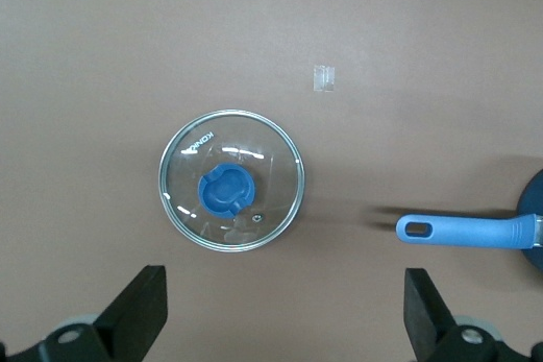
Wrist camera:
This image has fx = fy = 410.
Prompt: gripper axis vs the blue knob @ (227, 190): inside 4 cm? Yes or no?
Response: No

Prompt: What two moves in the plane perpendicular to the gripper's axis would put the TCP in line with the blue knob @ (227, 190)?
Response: 82 mm left, 35 mm down

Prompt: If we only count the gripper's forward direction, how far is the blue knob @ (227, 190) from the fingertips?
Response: 270 mm

